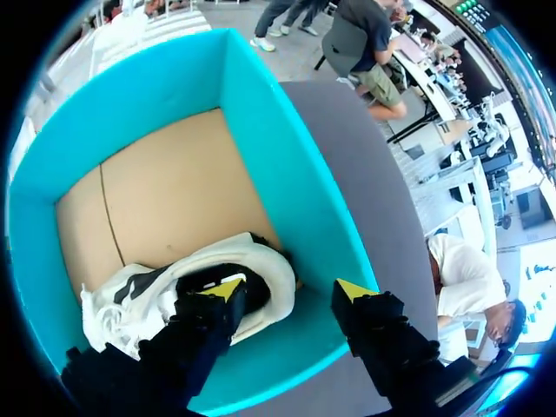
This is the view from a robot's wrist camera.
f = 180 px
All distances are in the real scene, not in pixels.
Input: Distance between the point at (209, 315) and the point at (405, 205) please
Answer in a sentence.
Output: Measured point to point, the point at (209, 315) and the point at (405, 205) are 400 mm apart.
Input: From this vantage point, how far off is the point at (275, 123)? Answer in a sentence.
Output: Looking through the camera, the point at (275, 123) is about 122 mm away.
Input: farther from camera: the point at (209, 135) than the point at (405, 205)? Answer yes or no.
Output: No.
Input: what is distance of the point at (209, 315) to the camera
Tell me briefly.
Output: The point at (209, 315) is at a depth of 61 mm.
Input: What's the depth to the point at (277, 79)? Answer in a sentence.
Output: The z-distance from the camera to the point at (277, 79) is 1244 mm.
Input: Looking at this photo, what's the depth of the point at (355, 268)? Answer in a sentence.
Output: The point at (355, 268) lies at roughly 114 mm from the camera.
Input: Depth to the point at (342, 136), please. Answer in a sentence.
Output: The camera is separated from the point at (342, 136) by 307 mm.
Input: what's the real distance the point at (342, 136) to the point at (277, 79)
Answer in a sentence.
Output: A straight line from the point at (342, 136) to the point at (277, 79) would be 1381 mm long.
